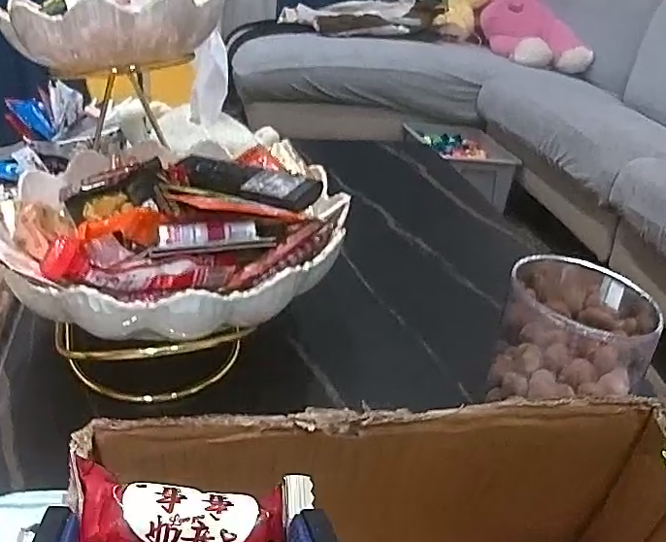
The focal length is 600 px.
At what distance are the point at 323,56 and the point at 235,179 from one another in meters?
1.411

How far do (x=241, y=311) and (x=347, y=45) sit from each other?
1636 mm

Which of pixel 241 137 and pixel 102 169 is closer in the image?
pixel 102 169

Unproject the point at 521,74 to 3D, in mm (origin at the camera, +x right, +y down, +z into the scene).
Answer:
(639, -647, 1824)

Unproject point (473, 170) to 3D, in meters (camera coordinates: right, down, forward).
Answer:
(0.402, -0.287, 1.646)

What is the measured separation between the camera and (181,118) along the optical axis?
0.726 m

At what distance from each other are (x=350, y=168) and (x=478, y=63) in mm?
1227

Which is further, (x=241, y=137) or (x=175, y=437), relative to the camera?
(x=241, y=137)

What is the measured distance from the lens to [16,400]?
391 mm

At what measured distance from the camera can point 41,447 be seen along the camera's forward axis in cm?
35.4

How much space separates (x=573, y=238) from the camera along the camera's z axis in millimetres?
1550

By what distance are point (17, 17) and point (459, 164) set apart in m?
1.390

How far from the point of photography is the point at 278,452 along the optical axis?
0.194m

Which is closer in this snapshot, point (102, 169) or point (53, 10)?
point (53, 10)

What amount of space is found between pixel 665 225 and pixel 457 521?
101.1 centimetres

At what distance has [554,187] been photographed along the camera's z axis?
1.485 meters

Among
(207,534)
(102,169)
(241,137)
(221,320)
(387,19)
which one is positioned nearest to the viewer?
(207,534)

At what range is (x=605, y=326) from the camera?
0.337 metres

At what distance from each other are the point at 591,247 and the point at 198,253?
1218mm

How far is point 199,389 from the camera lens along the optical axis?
0.423 metres

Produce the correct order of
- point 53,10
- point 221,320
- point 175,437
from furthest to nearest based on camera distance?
point 53,10, point 221,320, point 175,437

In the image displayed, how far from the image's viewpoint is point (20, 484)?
32.3cm

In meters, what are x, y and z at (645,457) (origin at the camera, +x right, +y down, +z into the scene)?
(0.140, 0.071, 0.227)
